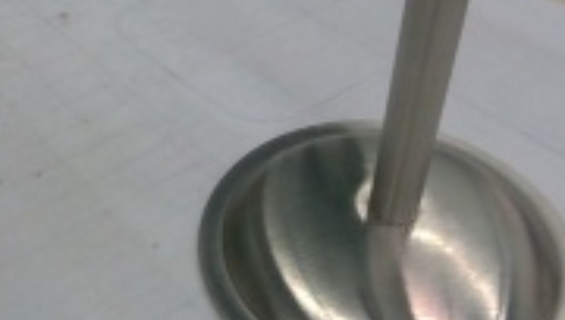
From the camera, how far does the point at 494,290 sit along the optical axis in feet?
0.840

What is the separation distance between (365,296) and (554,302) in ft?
0.219

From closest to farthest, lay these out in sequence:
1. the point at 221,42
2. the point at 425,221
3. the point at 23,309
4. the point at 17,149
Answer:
1. the point at 23,309
2. the point at 425,221
3. the point at 17,149
4. the point at 221,42

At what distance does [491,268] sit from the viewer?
0.263m

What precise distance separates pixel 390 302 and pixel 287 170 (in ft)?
0.257

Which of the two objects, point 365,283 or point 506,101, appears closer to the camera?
point 365,283

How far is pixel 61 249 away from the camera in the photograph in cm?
26.5

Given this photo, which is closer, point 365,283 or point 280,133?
point 365,283

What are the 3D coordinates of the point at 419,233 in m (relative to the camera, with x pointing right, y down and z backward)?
(0.053, 0.029, -0.274)

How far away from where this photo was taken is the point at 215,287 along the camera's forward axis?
253 mm

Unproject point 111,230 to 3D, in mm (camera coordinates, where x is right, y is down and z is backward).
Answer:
(-70, 29, -274)

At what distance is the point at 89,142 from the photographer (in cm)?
31.4

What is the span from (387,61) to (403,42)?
0.160 meters

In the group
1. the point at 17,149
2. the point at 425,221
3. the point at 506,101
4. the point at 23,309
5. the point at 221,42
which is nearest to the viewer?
the point at 23,309

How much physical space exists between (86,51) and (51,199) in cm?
11.6

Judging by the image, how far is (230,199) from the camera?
0.287 metres

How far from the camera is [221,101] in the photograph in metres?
0.342

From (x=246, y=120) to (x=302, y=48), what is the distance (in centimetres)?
7.2

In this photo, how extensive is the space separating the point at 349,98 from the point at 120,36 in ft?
0.451

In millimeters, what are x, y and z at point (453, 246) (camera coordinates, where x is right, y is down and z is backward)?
(65, 33, -270)

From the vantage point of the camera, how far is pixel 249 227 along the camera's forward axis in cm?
27.5

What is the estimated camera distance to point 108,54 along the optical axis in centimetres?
36.9

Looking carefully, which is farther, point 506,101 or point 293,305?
point 506,101
